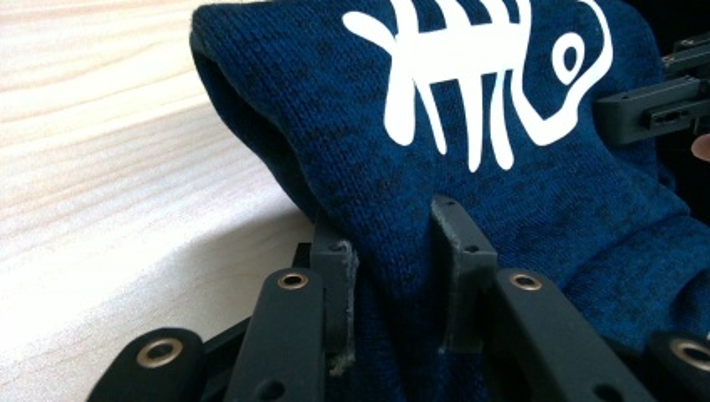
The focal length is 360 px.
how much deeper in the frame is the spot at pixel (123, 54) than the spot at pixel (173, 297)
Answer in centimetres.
4.0
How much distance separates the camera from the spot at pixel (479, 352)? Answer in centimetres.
8.2
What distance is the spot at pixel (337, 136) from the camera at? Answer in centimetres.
7.7
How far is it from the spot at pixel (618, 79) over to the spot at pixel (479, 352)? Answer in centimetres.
15.9
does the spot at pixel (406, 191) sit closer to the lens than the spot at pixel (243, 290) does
Yes
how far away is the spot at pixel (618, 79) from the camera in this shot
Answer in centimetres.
17.0
